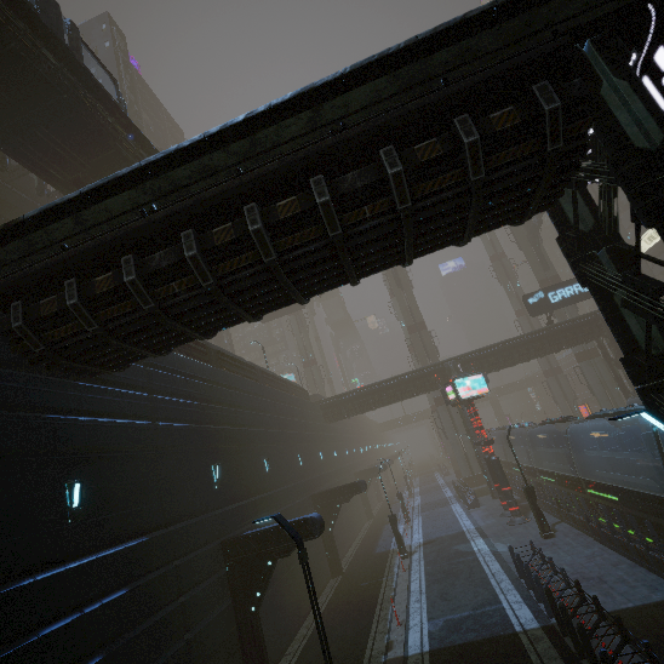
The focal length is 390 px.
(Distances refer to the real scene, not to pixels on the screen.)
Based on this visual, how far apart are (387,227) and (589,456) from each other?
2008cm

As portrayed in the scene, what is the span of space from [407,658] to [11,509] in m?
12.1

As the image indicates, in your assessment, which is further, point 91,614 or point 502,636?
point 502,636

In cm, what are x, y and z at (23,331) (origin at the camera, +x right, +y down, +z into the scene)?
(-634, -1, 781)

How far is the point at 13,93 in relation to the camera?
15334 mm

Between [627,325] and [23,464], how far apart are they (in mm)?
12851

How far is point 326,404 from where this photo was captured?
118 feet

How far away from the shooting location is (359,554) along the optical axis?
88.6 feet

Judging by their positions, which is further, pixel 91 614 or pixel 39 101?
pixel 39 101

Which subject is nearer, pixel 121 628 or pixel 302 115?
pixel 302 115

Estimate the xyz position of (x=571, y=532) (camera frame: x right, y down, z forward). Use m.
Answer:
(11.86, 9.97, 19.21)

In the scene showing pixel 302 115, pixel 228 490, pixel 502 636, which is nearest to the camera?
pixel 302 115

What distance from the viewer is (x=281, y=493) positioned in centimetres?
2001

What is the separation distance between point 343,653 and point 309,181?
15.6 metres

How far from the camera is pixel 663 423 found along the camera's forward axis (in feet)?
23.6

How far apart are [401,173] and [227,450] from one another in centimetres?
1359

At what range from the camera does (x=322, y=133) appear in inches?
295

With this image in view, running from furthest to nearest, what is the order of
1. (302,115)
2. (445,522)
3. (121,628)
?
(445,522), (121,628), (302,115)

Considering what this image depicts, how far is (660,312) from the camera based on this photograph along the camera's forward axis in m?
6.96

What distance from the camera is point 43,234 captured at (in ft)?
25.1

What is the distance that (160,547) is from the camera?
1034 centimetres

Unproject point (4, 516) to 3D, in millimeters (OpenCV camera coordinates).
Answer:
(-6194, 3493, 7047)

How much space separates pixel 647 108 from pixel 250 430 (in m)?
17.6
